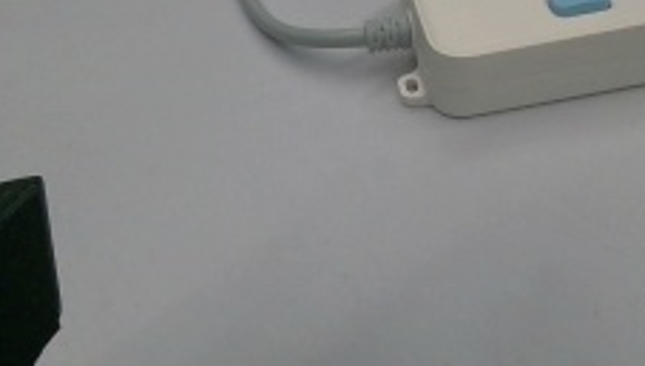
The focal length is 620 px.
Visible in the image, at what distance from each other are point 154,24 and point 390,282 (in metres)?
0.174

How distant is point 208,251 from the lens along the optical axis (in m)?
0.199

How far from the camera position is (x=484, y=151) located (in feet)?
0.678

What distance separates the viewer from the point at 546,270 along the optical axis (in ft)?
0.577

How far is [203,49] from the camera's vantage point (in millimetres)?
266

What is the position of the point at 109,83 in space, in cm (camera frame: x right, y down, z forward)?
(-9.1, -4.2, 26.2)

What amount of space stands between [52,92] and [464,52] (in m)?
0.176

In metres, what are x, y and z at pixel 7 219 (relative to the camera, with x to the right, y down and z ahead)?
(-0.041, 0.005, 0.078)

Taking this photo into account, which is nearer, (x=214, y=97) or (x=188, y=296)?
(x=188, y=296)

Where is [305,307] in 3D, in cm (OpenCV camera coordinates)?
(-0.5, 3.7, 18.1)

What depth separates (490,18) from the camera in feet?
0.670

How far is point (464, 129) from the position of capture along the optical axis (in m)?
0.214

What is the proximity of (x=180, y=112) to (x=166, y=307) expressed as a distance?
86 millimetres

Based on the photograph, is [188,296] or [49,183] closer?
[188,296]

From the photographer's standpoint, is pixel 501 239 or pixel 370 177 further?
pixel 370 177

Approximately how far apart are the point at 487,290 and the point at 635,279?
1.56 inches

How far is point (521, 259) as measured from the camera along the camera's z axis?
179 millimetres

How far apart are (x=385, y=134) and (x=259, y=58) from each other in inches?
2.75

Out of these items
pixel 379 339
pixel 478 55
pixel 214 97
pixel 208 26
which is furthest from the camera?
pixel 208 26

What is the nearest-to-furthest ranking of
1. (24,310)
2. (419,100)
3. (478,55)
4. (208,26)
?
(24,310) → (478,55) → (419,100) → (208,26)

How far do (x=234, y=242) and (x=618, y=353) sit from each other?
115 millimetres

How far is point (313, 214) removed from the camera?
20.2 centimetres

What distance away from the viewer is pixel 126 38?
0.921 feet
